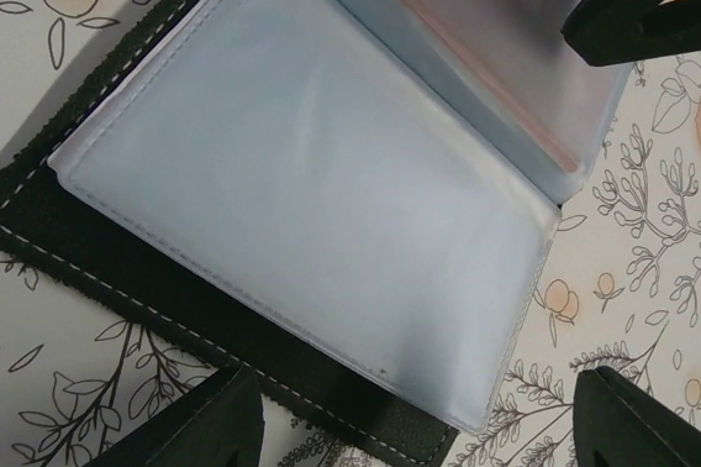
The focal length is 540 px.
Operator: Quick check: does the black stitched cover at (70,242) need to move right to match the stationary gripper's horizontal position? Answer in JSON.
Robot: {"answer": true}
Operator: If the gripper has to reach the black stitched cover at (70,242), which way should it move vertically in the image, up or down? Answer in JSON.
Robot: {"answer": "up"}
